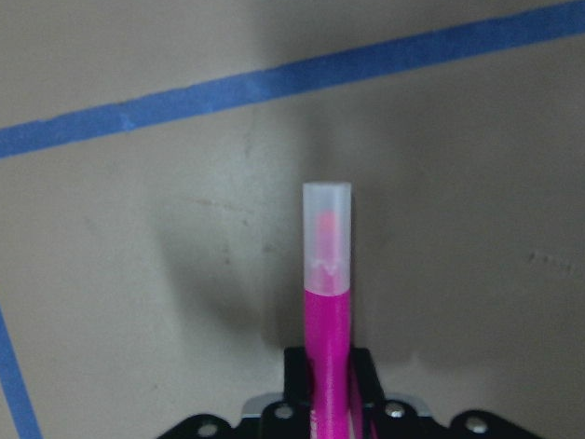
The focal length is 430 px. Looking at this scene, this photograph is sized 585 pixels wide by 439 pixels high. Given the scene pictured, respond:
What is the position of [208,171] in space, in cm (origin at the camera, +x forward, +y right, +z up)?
(14.8, -2.9, 1.6)

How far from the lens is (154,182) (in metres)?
0.150

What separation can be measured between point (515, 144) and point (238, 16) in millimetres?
98

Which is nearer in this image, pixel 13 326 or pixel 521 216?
pixel 521 216

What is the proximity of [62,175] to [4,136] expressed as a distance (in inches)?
0.97

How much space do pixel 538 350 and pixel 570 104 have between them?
0.083 meters

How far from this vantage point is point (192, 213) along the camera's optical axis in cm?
15.1

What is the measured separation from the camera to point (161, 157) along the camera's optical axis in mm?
149

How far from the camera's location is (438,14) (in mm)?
134

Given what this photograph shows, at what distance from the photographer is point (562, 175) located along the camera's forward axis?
0.458 feet

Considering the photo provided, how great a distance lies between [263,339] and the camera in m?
0.157

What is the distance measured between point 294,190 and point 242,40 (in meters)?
0.051

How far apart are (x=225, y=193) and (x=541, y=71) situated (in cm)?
10.9

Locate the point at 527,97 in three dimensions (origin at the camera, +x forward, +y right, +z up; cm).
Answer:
(13.6, 7.4, 3.9)

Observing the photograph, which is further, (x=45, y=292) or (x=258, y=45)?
(x=45, y=292)

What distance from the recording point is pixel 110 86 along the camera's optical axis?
14.6 centimetres

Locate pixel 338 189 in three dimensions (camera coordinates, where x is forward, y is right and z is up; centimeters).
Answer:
(13.6, 1.4, 0.9)

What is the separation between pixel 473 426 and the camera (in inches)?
4.09

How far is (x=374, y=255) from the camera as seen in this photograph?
0.489 ft

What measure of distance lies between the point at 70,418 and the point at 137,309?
0.055m
